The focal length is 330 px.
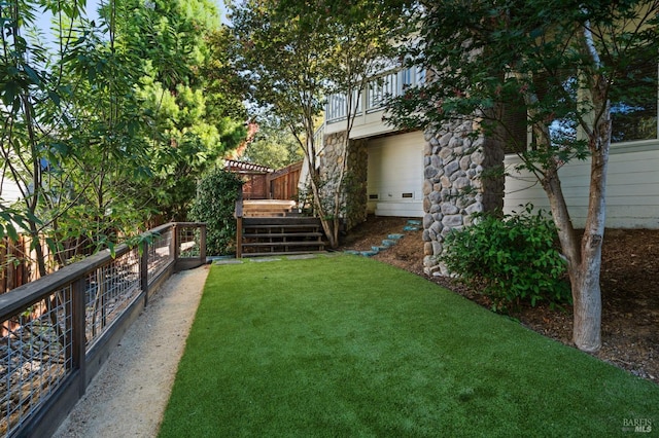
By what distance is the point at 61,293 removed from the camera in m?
2.06

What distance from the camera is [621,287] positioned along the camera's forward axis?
3320mm

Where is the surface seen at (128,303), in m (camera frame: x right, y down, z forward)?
(-2.10, 0.88, 3.39)

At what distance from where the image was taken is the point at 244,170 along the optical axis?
581 inches

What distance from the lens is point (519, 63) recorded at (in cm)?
246

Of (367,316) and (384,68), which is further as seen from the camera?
(384,68)

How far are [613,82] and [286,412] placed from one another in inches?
121

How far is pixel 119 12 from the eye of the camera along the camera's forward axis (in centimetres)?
240

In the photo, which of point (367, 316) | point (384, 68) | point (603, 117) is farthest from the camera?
point (384, 68)

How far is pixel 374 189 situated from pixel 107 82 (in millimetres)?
7637

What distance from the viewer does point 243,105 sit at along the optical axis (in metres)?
7.46

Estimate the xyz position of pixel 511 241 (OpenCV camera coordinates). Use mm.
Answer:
(1868, 228, 3348)

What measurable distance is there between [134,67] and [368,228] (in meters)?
6.63

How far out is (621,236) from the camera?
172 inches

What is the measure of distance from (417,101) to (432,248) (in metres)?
2.81

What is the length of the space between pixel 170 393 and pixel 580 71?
393 centimetres

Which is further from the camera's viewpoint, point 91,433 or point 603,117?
point 603,117

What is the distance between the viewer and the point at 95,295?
2637mm

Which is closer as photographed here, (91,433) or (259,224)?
(91,433)

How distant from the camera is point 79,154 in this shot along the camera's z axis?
2.08m

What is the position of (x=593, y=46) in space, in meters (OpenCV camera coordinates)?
(2.02, -1.32, 2.49)

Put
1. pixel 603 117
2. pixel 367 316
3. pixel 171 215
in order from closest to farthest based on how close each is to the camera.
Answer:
pixel 603 117 < pixel 367 316 < pixel 171 215

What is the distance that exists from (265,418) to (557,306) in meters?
2.90
